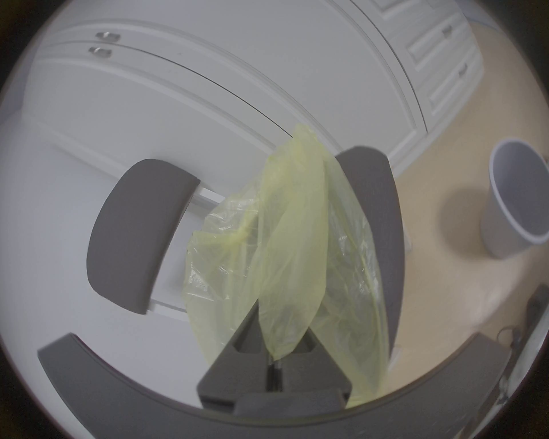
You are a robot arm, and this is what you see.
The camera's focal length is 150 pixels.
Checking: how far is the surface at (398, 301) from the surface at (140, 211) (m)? About 0.46 meters
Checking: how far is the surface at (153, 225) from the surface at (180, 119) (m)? About 0.26 meters
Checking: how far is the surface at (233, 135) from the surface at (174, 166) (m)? About 0.18 meters
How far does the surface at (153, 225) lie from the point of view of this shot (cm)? About 29 centimeters
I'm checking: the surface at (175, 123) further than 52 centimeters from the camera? No
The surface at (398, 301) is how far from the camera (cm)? About 9 centimeters
